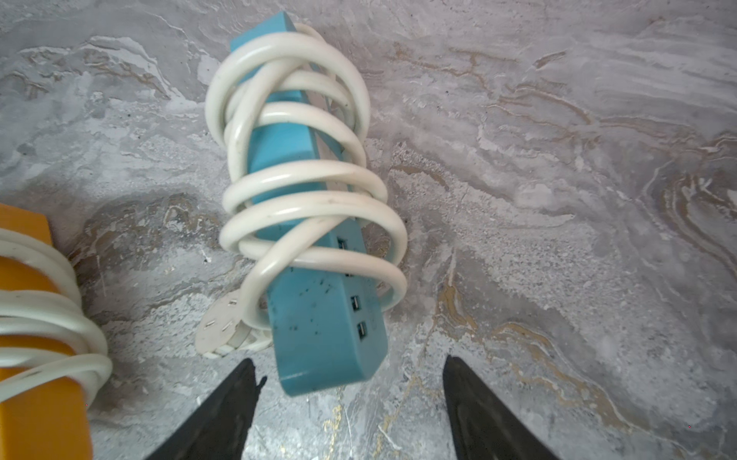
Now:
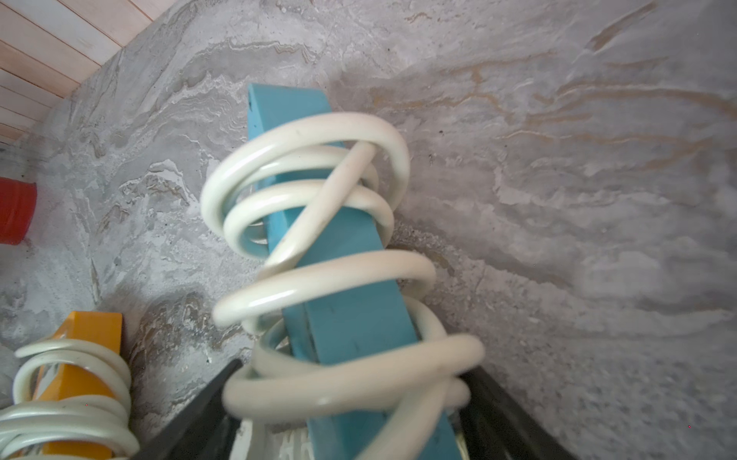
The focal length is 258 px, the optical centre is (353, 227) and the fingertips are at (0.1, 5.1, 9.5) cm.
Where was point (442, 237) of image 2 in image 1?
[442, 165]
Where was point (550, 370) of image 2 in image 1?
[498, 246]
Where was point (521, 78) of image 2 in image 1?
[498, 71]
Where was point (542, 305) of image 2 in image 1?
[497, 211]
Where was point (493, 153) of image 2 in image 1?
[478, 115]
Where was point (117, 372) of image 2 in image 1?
[67, 273]
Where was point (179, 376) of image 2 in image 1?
[161, 279]
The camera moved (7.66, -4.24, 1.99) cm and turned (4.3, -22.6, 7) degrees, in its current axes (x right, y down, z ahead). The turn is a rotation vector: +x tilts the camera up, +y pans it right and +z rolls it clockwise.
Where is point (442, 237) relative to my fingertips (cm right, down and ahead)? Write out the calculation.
Match in image 1: (442, 165)
Lens distortion: small
With the camera's turn undone = (442, 165) rotated by (-4.3, 22.6, -7) degrees = (568, 153)
Disparity in x = 568 - 442 = 126 px
Pixels from centre = 568 - 353 = 215 px
Depth = (focal length · move right - pixels from centre · move ahead) / disparity = (258 · 7.66 - 215 · 1.99) / 126 = (1976.28 - 427.85) / 126 = 1548.43 / 126 = 12.3 cm
Right of the camera = (x - centre x) · depth / focal length = (442 - 353) · 12.3 / 258 = 4.2 cm
Down from the camera = (y - centre y) · depth / focal length = (237 - 227) · 12.3 / 258 = 0.5 cm
Offset = (right, down, depth) - fingertips = (4.2, 0.5, 12.3) - (0.1, 5.1, 9.5) = (4.1, -4.6, 2.8) cm
Between the fingers? no
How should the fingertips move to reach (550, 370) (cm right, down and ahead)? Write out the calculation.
Match in image 1: (498, 246)
Lens distortion: small
With the camera's turn undone = (498, 246) rotated by (-4.3, 22.6, -7) degrees = (688, 244)
Disparity in x = 688 - 550 = 138 px
Pixels from centre = 688 - 353 = 335 px
Depth = (focal length · move right - pixels from centre · move ahead) / disparity = (258 · 7.66 - 335 · 1.99) / 138 = (1976.28 - 666.65) / 138 = 1309.63 / 138 = 9.5 cm
Right of the camera ≈ 7.3 cm
Down from the camera ≈ 4.9 cm
Offset = (right, down, depth) - fingertips = (7.3, 4.9, 9.5) - (0.1, 5.1, 9.5) = (7.2, -0.2, 0.0) cm
Between the fingers? no
